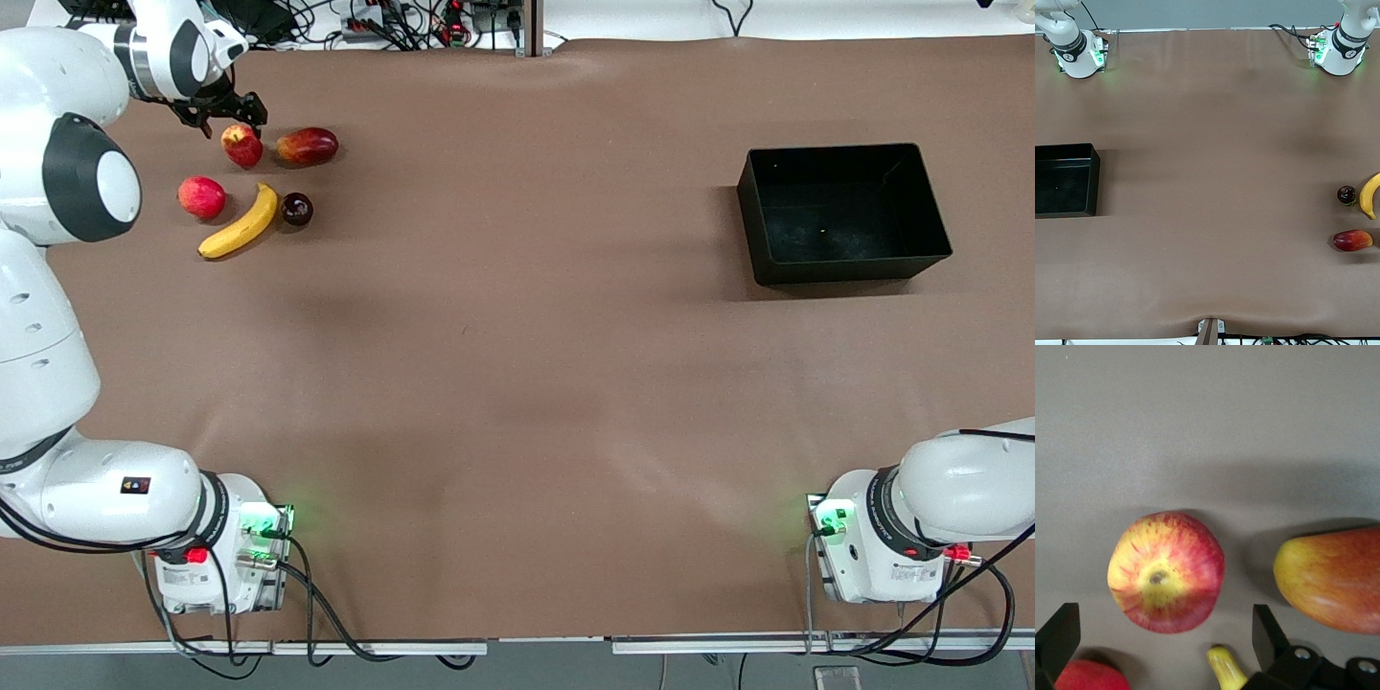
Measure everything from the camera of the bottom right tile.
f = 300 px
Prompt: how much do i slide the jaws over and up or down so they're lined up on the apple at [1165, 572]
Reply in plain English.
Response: Shift it 0.1 cm left and 2.7 cm up.

